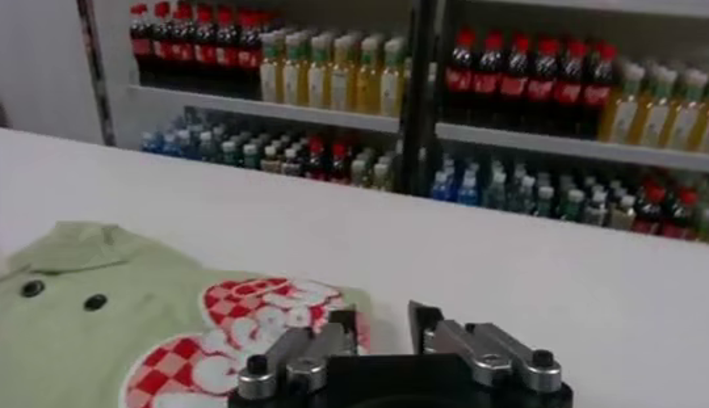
The z-distance from the camera to point 80,87 is 2.22 metres.
Between point 79,102 and point 92,323, the one more in the foreground is point 92,323.
From point 608,67 to point 92,323 it is 1.21 metres.
Looking through the camera, point 9,198 is about 0.49 metres away.
From the camera's viewpoint, the farther of point 478,20 and point 608,67 is point 478,20.
